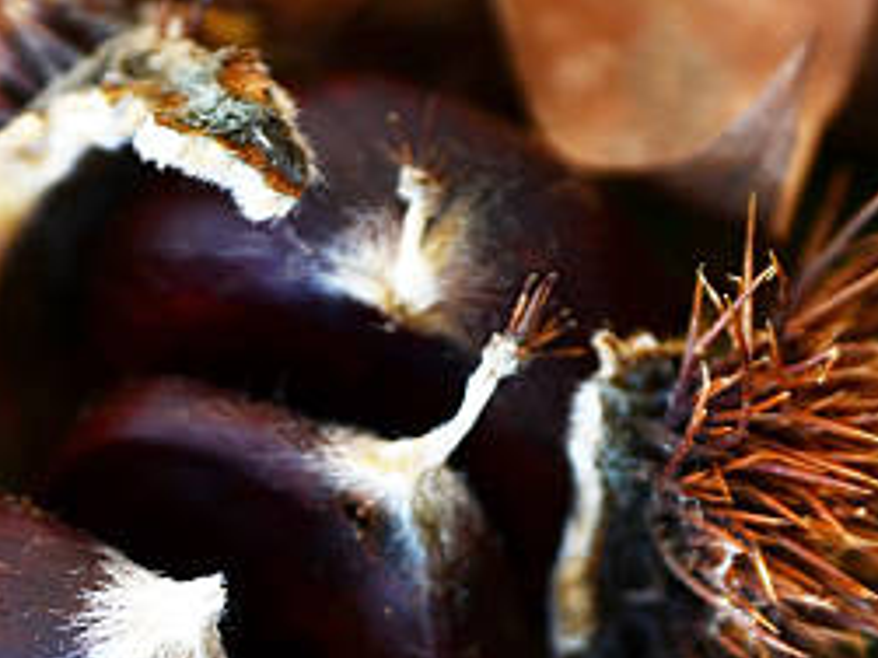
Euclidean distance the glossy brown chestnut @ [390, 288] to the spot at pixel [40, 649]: 2.7 cm.
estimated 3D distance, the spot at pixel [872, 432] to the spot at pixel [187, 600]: 4.0 cm.
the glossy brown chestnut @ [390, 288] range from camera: 18.5 cm.
